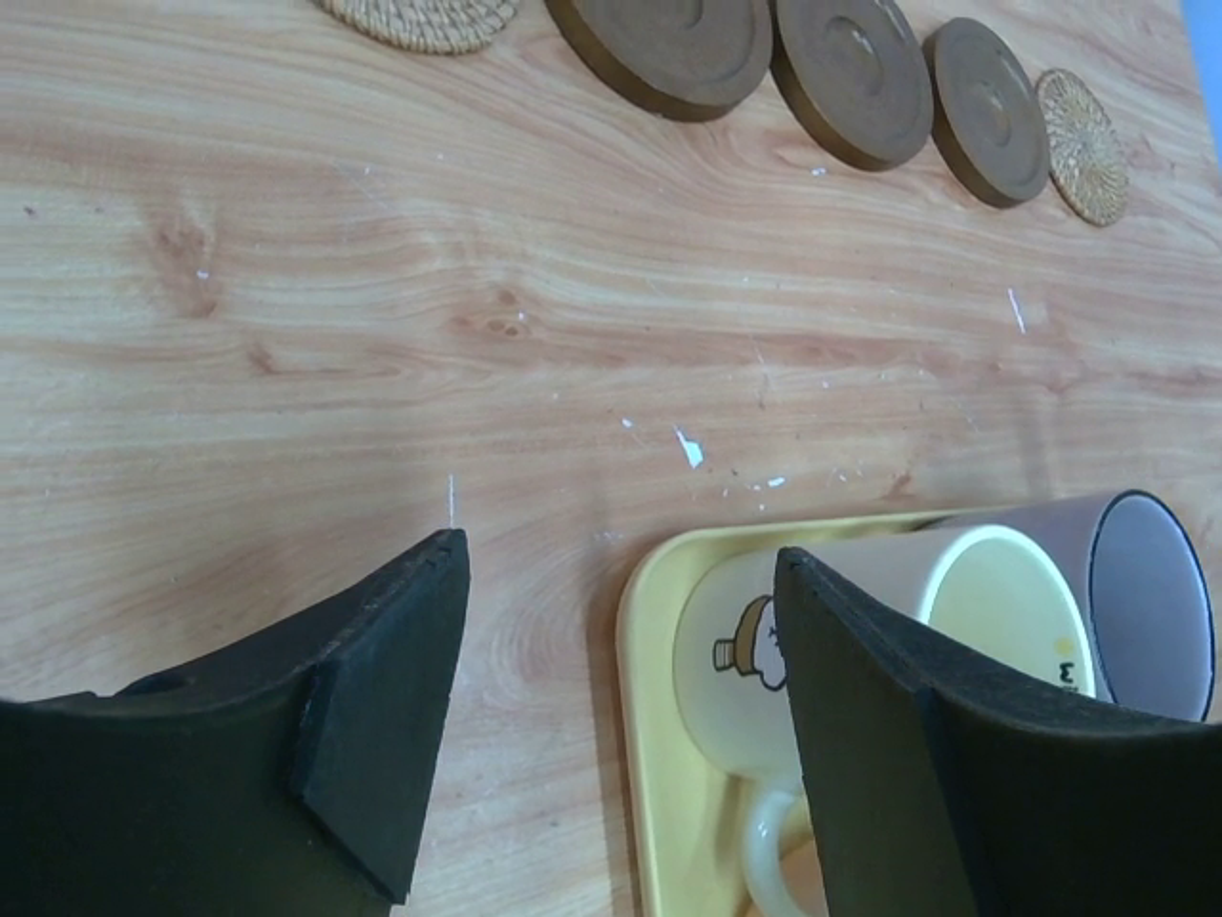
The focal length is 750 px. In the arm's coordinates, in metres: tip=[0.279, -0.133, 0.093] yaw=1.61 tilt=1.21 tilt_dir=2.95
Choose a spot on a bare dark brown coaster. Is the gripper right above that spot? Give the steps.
Bare dark brown coaster: at (684, 58)
Where the gripper would land: (472, 592)
Error right in the image ≈ 0.063 m
Error up in the image ≈ 0.213 m
Image right, in the arm's axes = (cos(yaw), sin(yaw)) = (cos(1.61), sin(1.61)) = (-0.039, 0.999)
Image up, in the arm's axes = (-sin(yaw), cos(yaw)) = (-0.999, -0.039)
Move = error right × image right + error up × image up = 0.063 × (-0.039, 0.999) + 0.213 × (-0.999, -0.039) = (-0.215, 0.055) m
Goal = tip + move = (0.279, -0.133) + (-0.215, 0.055) = (0.064, -0.078) m
Distance to move = √((-0.215)² + 0.055²) = 0.222 m
Lined up (within 0.02 m)? 0.222 ≥ 0.02, so no
